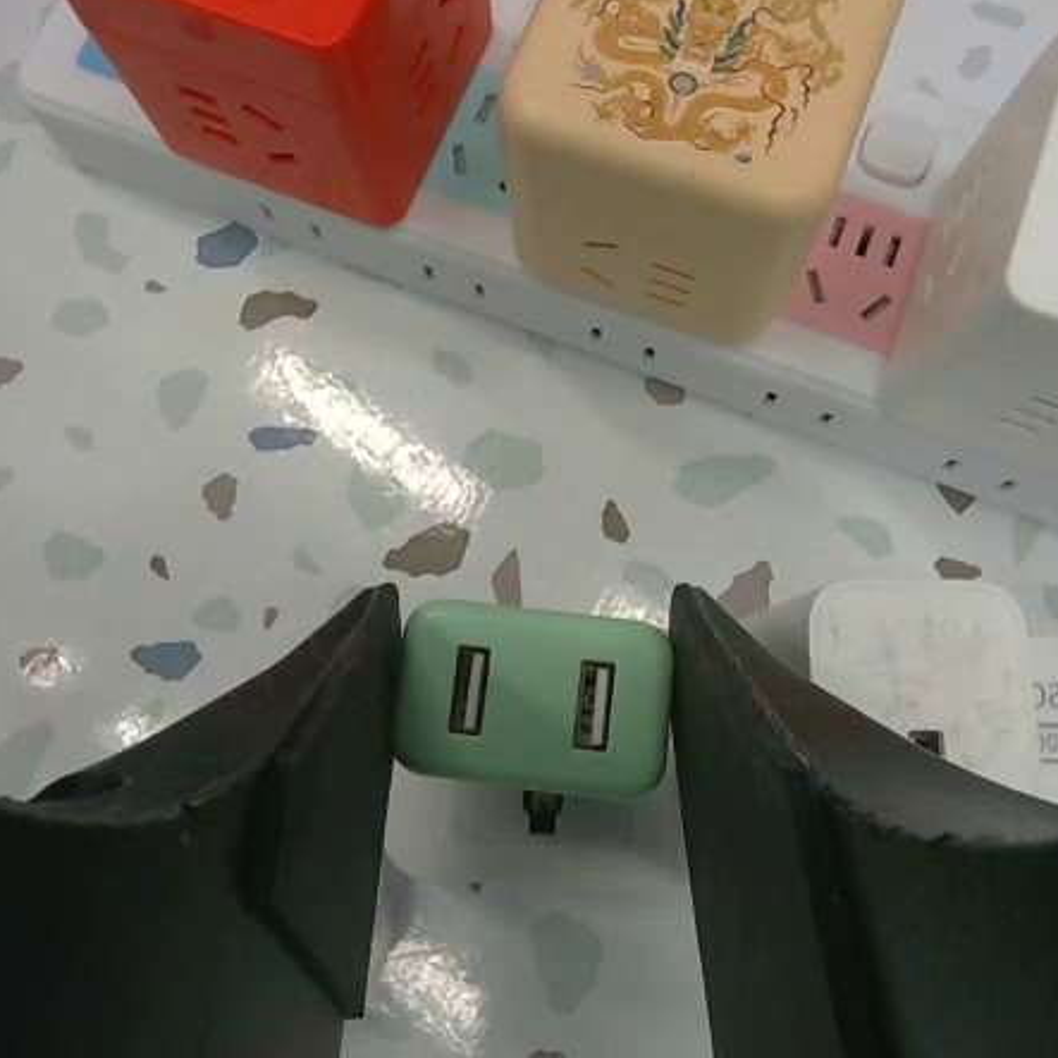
Prompt: Is the green plug under 0.05 meters across?
Response: yes

Prompt: Hey, can you tell me whether the power strip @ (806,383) is closer to the camera or farther from it than the green plug?
Response: farther

Prompt: Someone wants to drag the green plug to the power strip. Do they drag it right or left in the picture?
Response: right

Prompt: How must the beige cube @ (691,80) translate in the camera frame (left/right, up/down, forward/back) to arrive where the green plug @ (519,698) is?
Response: left: 0.026 meters / down: 0.093 meters / back: 0.015 meters

Prompt: To place the green plug at the power strip, would a person move it down or up in the picture?
Response: up

